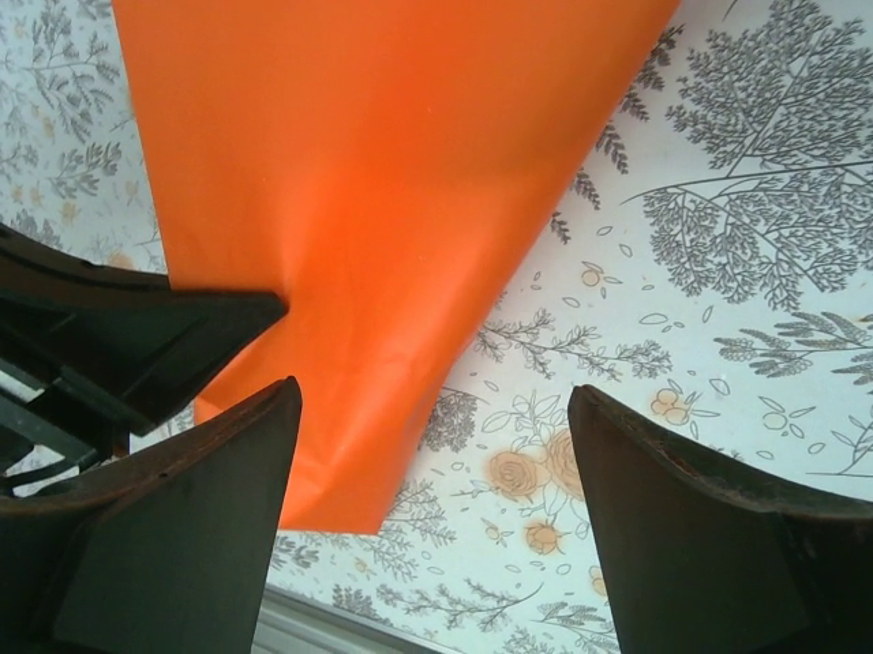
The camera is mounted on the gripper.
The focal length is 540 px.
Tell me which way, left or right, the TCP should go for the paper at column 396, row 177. Left, judging by the image.
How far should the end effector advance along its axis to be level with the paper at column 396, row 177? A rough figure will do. 10 cm forward.
